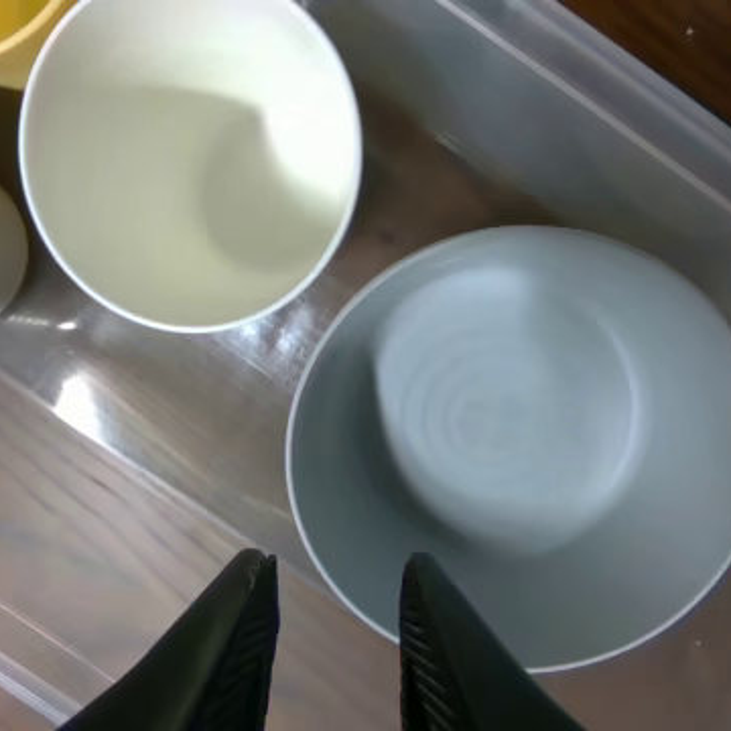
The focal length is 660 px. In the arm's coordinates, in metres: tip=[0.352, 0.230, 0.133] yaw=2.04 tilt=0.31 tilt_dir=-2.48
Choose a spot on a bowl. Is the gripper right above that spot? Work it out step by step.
Bowl: at (528, 419)
Spot straight below the gripper: (354, 428)
Gap right in the picture: about 0.059 m
Gap up in the picture: about -0.001 m
Picture right, in the arm's axes = (cos(yaw), sin(yaw)) = (cos(2.04), sin(2.04)) = (-0.452, 0.892)
Picture up, in the arm's axes = (-sin(yaw), cos(yaw)) = (-0.892, -0.452)
Move = gap right * picture right + gap up * picture up = 0.059 * (-0.452, 0.892) + (-0.001) * (-0.892, -0.452) = (-0.026, 0.053) m
Goal = tip + move = (0.352, 0.230) + (-0.026, 0.053) = (0.326, 0.283) m
Length of the move = sqrt((-0.026)^2 + 0.053^2) = 0.059 m
Lined up (within 0.02 m)? 0.059 >= 0.02, so no
